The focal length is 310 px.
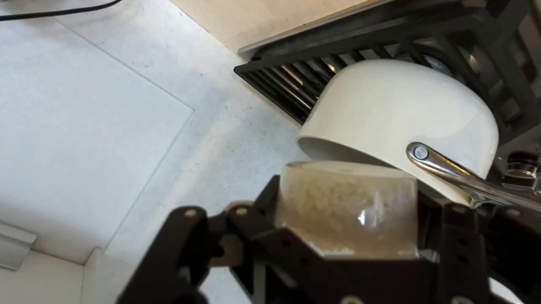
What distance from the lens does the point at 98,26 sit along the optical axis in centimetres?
57.7

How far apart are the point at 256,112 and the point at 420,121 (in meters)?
0.516

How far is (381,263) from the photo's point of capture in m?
0.094

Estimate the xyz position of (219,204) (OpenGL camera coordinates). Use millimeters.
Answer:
(-129, -126, -745)

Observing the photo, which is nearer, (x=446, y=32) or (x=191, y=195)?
(x=446, y=32)

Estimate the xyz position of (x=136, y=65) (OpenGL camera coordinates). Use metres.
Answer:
(-0.271, 0.173, -0.616)

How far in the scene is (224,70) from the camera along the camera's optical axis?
70.3 centimetres

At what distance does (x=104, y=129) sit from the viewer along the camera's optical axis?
0.607 metres

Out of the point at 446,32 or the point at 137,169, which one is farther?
the point at 137,169

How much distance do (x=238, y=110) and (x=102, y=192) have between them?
0.335 meters

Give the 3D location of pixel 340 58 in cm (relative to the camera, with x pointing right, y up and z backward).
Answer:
(8.4, 11.6, -38.4)

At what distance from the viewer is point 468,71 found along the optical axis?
27.9 centimetres

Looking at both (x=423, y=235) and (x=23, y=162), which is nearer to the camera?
(x=423, y=235)

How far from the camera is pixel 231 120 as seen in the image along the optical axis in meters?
0.728

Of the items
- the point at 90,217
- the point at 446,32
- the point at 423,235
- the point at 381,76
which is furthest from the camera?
the point at 90,217

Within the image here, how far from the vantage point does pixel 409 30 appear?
0.900 ft

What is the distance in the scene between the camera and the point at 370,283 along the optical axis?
86 millimetres

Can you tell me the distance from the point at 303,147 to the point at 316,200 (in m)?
0.277

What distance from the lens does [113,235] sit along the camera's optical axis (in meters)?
0.644

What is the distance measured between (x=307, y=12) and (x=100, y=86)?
16.63 inches

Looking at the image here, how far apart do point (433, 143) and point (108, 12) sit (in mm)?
600

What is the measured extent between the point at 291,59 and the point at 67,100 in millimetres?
426

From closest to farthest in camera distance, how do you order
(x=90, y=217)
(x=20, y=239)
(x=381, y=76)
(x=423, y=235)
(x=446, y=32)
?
(x=423, y=235)
(x=446, y=32)
(x=381, y=76)
(x=20, y=239)
(x=90, y=217)
